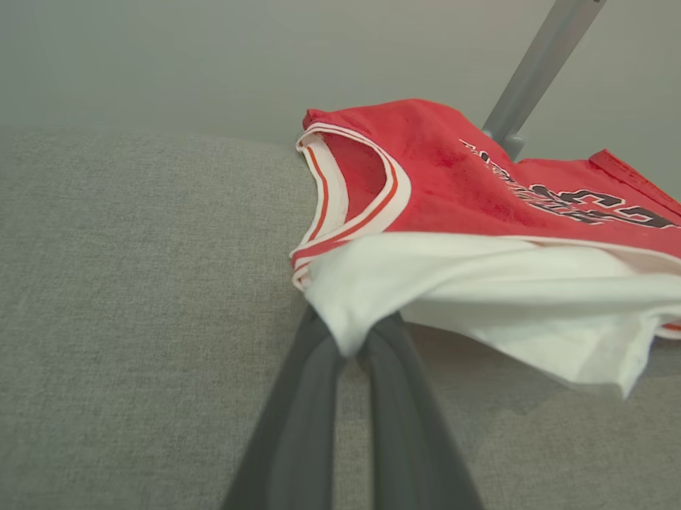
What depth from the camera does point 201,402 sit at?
0.158 m

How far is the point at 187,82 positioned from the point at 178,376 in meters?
0.496

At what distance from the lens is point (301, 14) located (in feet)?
1.518

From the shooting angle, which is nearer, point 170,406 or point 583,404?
point 170,406

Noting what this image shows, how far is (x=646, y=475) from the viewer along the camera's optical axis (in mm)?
178

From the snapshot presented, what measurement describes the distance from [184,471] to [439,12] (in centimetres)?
57.0

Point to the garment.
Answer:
(459, 185)

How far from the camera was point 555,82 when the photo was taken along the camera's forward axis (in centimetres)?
57.7

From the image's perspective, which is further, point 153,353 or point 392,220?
point 392,220

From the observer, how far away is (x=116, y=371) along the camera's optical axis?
160 millimetres

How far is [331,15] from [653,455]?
544mm

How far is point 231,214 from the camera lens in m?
0.229

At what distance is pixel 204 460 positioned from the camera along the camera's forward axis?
0.479 feet

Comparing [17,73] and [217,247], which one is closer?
[217,247]

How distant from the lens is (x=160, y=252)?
0.201 m

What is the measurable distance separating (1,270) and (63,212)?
45 mm

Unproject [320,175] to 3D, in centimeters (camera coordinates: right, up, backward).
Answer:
(-1.5, 6.2, -27.6)

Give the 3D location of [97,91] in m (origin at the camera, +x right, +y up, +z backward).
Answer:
(-0.360, 0.243, -0.513)
